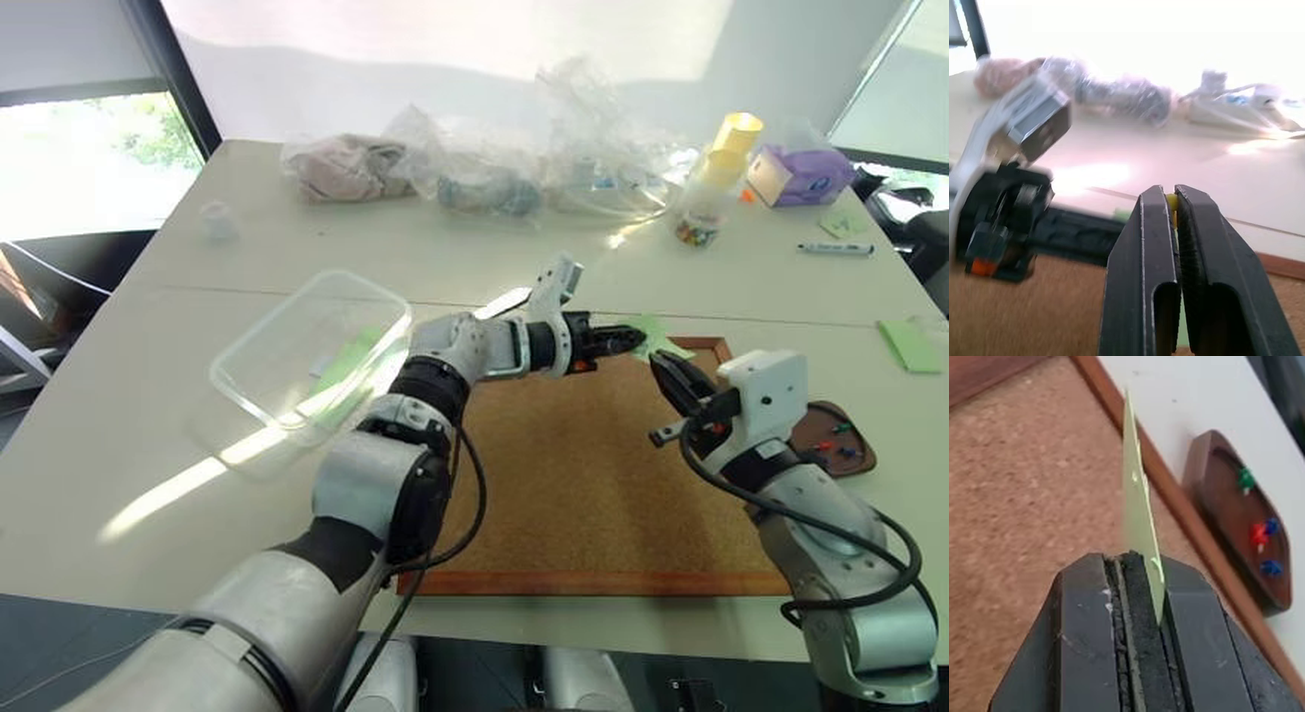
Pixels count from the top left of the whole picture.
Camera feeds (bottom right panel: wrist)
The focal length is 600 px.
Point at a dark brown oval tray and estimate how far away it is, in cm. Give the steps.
Position in the image: (1235, 538)
Edge pixels: (1191, 441), (1291, 597)
Size in pixels = √((1291 - 1191)² + (597 - 441)²) = 185 px
True size ≈ 10.3 cm
Distance = focal length × true size / size in pixels = 600 × 10.3 / 185 = 33.4 cm
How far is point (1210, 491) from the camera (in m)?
0.308
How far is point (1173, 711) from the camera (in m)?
0.063
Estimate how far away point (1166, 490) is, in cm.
25.7
